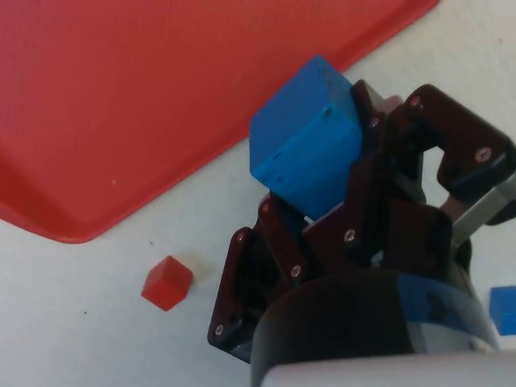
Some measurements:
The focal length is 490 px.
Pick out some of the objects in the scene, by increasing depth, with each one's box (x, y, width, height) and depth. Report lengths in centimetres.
red plastic tray: [0, 0, 438, 243], 34.9 cm
red cube: [141, 256, 52, 55], 40.3 cm

